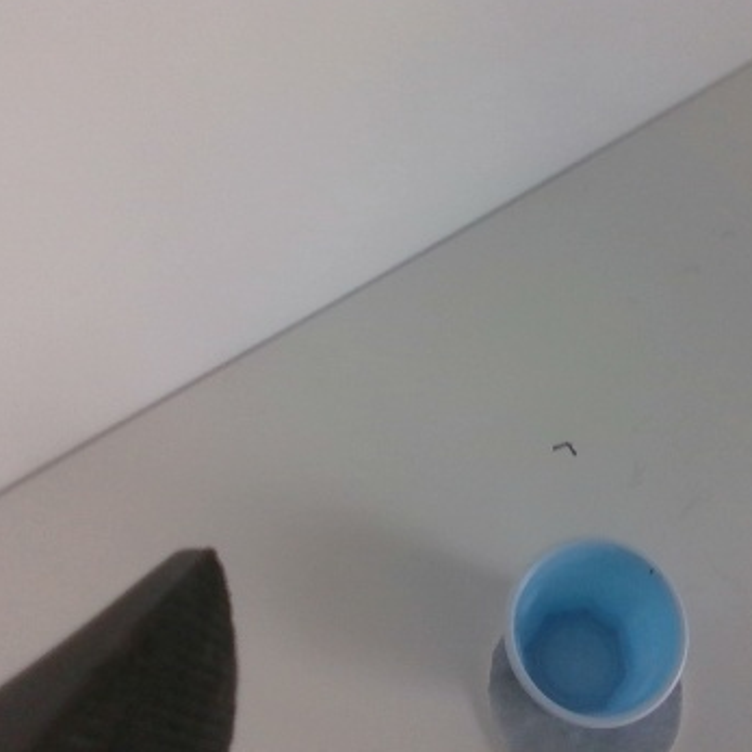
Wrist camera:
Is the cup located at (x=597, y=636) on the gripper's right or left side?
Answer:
Right.
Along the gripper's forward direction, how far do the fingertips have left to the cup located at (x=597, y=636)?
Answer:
About 278 millimeters.
